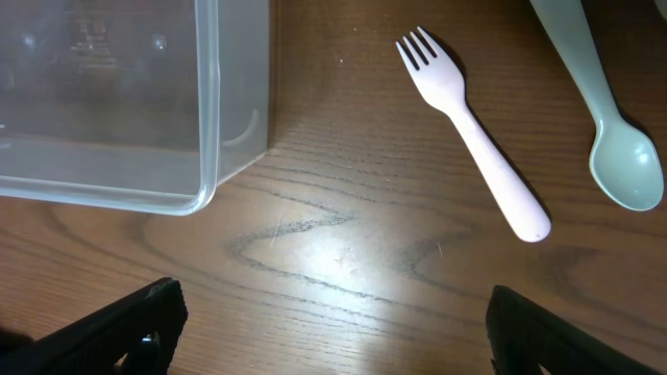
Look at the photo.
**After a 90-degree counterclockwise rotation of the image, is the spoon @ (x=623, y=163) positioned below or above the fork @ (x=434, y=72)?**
Above.

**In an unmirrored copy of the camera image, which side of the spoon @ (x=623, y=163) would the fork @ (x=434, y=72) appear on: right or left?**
Left.

